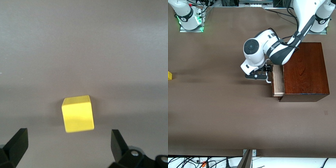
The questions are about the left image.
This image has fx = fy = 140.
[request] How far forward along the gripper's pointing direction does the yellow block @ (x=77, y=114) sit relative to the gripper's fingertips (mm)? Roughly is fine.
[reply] Still 78 millimetres.
